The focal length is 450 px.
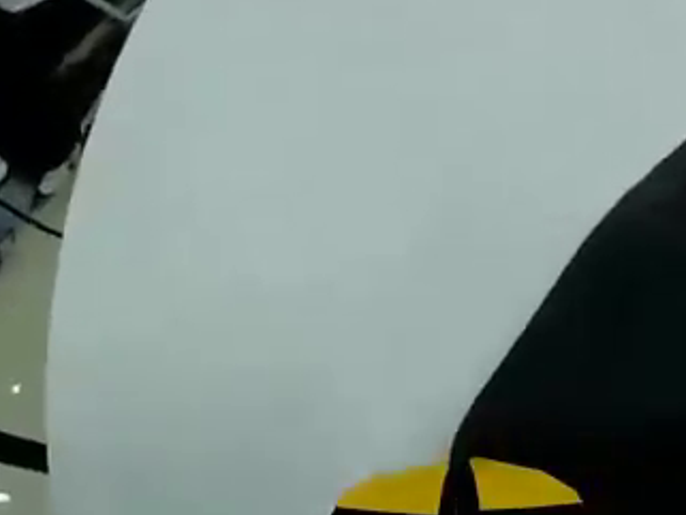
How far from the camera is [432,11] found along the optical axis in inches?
10.14

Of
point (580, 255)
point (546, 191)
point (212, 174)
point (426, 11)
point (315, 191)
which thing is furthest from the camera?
point (426, 11)

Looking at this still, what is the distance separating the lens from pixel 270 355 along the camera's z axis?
17.3cm

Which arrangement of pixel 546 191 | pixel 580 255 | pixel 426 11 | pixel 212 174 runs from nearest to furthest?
pixel 580 255 → pixel 546 191 → pixel 212 174 → pixel 426 11

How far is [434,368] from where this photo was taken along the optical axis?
153mm

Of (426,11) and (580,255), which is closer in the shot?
(580,255)

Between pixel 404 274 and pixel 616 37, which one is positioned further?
pixel 616 37

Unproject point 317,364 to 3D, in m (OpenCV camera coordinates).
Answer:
(-0.010, 0.039, 0.166)

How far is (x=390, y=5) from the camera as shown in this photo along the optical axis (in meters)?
0.27

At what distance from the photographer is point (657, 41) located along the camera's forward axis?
204 millimetres

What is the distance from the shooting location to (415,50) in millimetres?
240

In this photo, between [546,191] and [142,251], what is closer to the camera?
[546,191]

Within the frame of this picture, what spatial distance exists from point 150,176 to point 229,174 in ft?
0.19

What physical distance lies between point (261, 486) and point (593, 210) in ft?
0.56

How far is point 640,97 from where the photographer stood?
18.6 cm

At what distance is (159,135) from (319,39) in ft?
0.39

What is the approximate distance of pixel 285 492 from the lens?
0.480 feet

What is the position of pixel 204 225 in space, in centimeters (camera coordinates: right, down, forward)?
(-6.9, -1.5, 21.5)

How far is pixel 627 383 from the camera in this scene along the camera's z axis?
12.3 cm

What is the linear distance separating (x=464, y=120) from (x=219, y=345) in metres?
0.15

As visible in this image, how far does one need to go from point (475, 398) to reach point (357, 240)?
80 mm

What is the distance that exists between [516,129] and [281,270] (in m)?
0.12

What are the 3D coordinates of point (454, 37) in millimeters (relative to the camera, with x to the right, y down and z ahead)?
(60, -130, 239)
